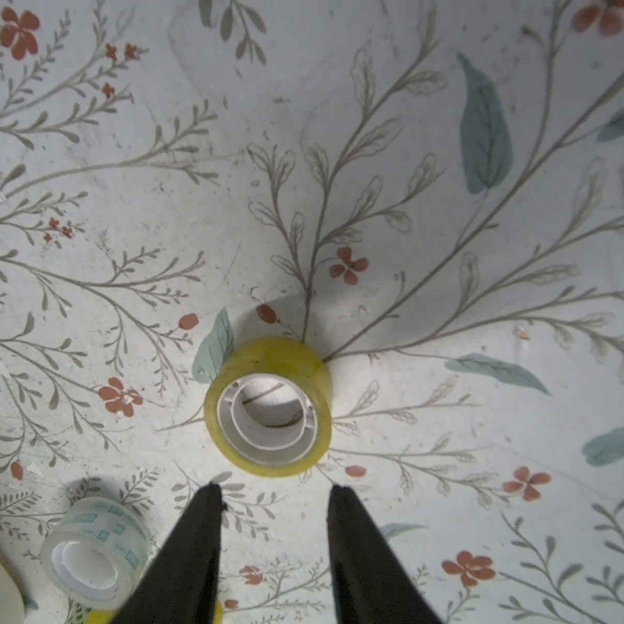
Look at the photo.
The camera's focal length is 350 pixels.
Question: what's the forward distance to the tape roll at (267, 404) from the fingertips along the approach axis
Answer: 0.05 m.

